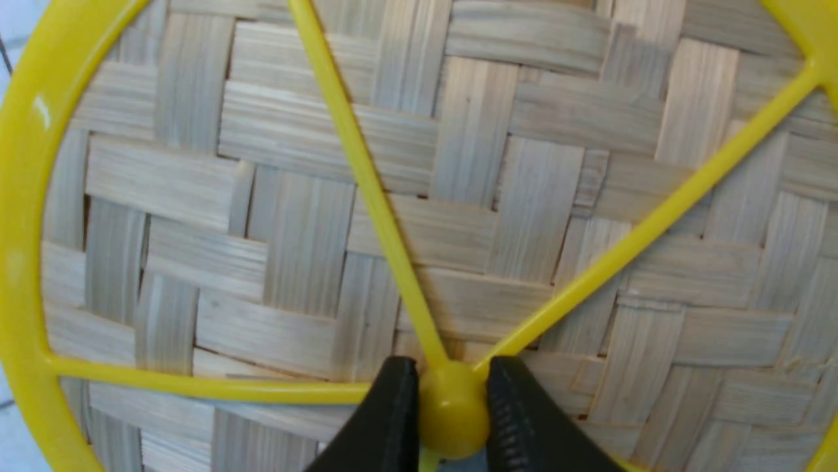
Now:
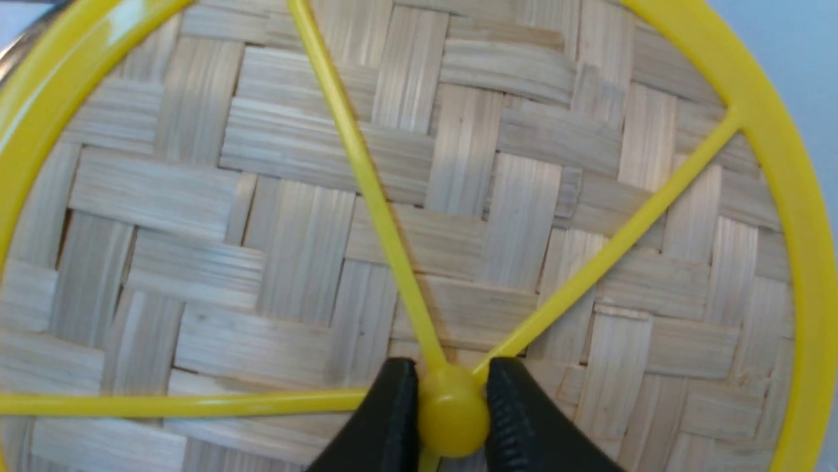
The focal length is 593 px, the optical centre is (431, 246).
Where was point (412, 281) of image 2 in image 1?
moved
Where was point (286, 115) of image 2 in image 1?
[281, 99]
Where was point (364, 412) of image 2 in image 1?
on the gripper
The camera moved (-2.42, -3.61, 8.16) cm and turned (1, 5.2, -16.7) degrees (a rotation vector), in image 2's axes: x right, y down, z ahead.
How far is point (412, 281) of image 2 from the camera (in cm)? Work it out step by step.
In image 1: it moved, so can't triangulate
Depth by eye ≈ 11.6 cm
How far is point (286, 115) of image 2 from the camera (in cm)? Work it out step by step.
In image 1: (281, 99)
Lens distortion: small
Corrected for the turn = (281, 99) rotated by (-1, -5.2, 16.7) degrees = (273, 61)
Shift in y = 61 - 115 = -54 px
Pixels from centre = 61 - 246 = -185 px
Depth = (focal length · move down - pixels from centre · move ahead) / shift = (593 · (-3.61) - (-185) · 8.16) / (-54) = (-2140.73 - (-1509.6)) / (-54) = -631.13 / (-54) = 11.7 cm
